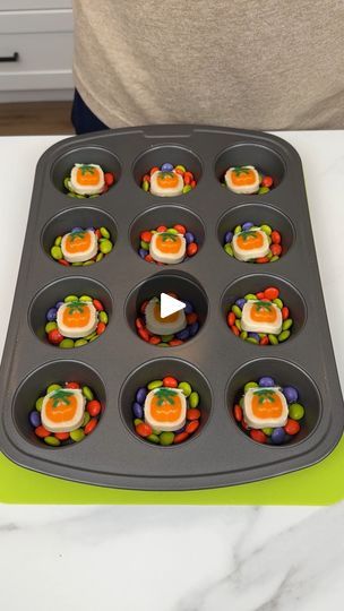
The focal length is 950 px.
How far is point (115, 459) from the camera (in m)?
0.711
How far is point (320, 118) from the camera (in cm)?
97.4
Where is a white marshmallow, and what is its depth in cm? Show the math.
Position in the image: (264, 421)
Endpoints: (243, 404), (286, 415)
Size in the image = sqrt((286 - 243)^2 + (415 - 404)^2) = 44 px
Physical size: about 3.5 cm
Distance from the camera = focal length * physical size / size in the image = 950 * 3.5 / 44 = 75.6 cm
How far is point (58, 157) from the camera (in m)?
0.903
